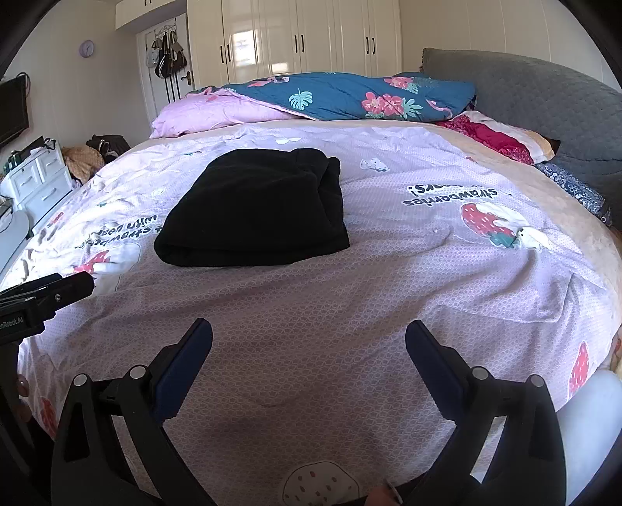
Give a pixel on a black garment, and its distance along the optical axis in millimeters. <255, 210>, 215 mm
